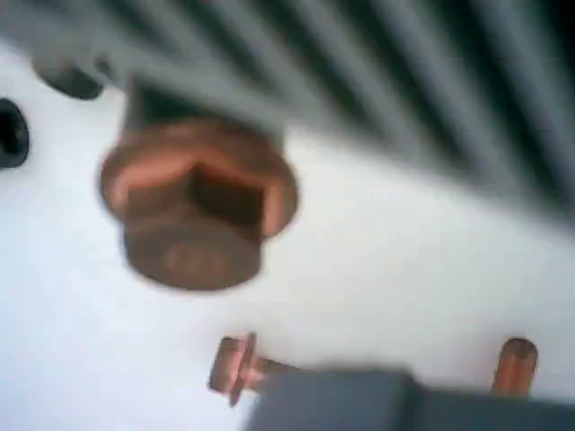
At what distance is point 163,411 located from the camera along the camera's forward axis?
0.186 m

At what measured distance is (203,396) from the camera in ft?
0.629

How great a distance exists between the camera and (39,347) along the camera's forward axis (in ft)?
0.621

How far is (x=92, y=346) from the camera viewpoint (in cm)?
19.3

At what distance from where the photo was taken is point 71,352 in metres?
0.190

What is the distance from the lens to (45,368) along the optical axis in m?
0.186

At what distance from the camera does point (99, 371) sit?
7.42 inches

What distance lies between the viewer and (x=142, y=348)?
0.197 meters

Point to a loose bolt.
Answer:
[239,367]

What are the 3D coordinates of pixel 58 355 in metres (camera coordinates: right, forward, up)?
(-0.111, 0.189, -0.065)
